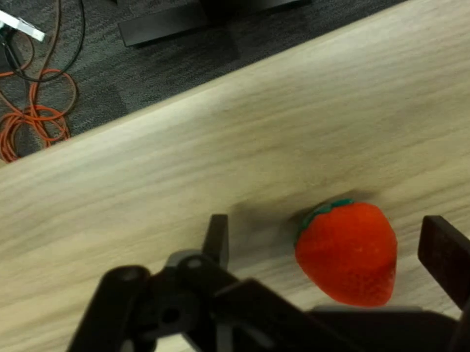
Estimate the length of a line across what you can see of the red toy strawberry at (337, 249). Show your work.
Real size ≈ 4.3 cm
Edge pixels: (295, 244), (396, 258)
Size in the image = √((396 - 295)² + (258 - 244)²) = 102 px
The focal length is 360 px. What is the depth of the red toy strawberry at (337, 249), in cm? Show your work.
Distance = focal length · real size / size in the image = 360 · 4.3 / 102 = 15.2 cm
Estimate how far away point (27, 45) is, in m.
1.137
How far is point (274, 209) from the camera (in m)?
0.186
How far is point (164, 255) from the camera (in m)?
0.189
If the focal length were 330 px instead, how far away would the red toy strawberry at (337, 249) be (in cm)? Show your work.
Distance = focal length · real size / size in the image = 330 · 4.3 / 102 = 13.9 cm
